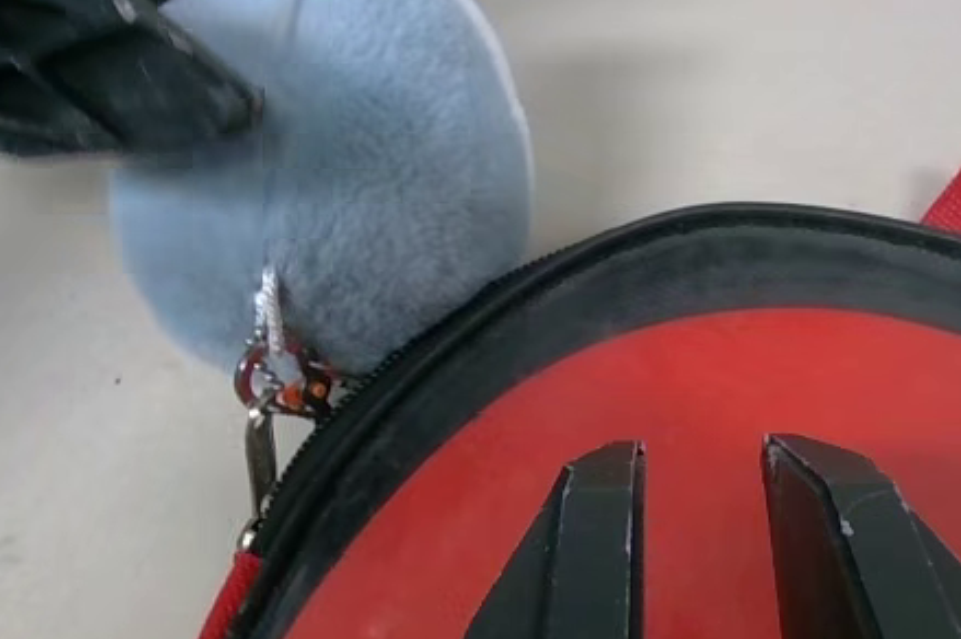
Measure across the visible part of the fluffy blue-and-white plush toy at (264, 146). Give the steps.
True size ≈ 6.9 cm
Opposite edges: (113, 210), (498, 48)
Apparent size = √((498 - 113)² + (210 - 48)²) = 418 px
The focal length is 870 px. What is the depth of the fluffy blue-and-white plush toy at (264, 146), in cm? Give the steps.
Distance = focal length · true size / apparent size = 870 · 6.9 / 418 = 14.4 cm
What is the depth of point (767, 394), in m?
0.138
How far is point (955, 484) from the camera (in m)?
0.129
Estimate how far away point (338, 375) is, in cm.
14.8
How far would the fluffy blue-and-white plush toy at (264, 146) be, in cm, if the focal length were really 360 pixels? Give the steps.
Distance = focal length · true size / apparent size = 360 · 6.9 / 418 = 5.9 cm
